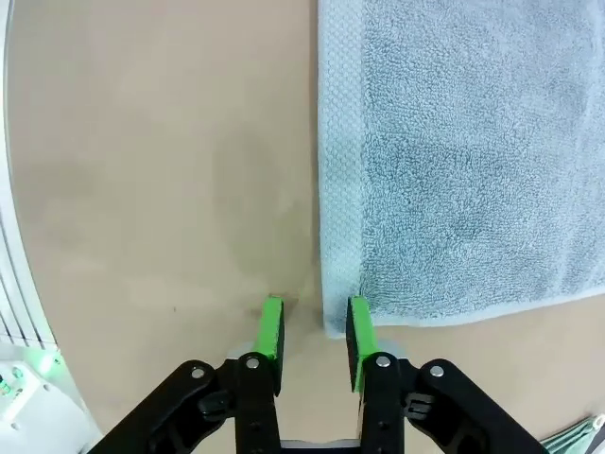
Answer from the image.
Could you work out the distance between point 107,273 and point 328,247 (centimetres)? A rough figure will do. Leave out the unit.
11
Is the distance from the camera to point 526,424 smaller than the distance from the camera to point 306,191? Reply YES or NO.
NO
Tell me the distance between point 306,191 and point 579,98. (in centimetres) A rough figure will do. Leave out the unit.
16
